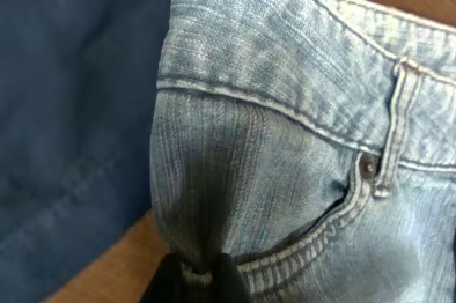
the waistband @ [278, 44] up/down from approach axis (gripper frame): Up 4.3 centimeters.
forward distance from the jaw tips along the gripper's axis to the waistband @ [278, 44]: 6.9 centimeters.
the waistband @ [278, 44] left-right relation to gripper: Right.
